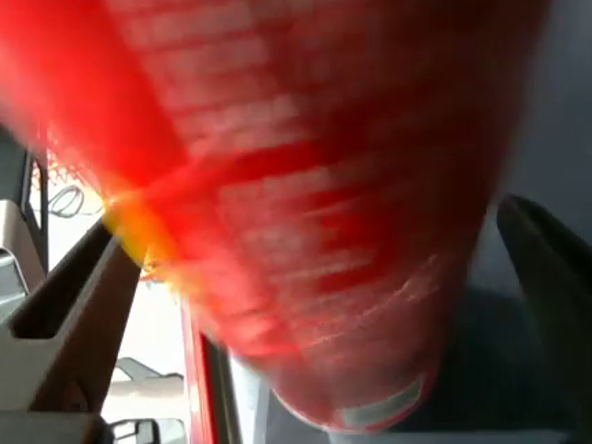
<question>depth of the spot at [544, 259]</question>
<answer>98 millimeters.</answer>
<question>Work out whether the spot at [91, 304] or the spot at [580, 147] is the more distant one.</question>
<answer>The spot at [580, 147].</answer>
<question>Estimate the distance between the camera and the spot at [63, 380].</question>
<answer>76 millimeters.</answer>
